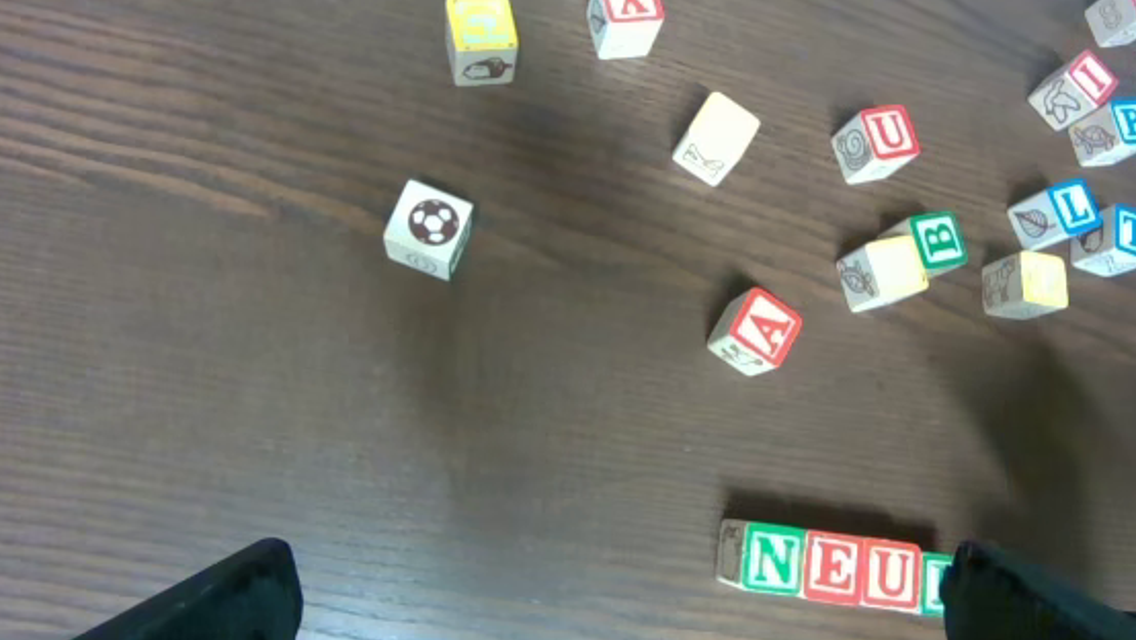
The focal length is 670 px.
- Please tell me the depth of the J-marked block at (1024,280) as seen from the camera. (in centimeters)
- roughly 36.0 centimeters
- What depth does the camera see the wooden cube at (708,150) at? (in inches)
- roughly 13.3 inches
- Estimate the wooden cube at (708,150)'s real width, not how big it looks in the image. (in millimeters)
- roughly 30 millimeters
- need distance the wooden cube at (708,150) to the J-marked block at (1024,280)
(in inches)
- roughly 7.4 inches
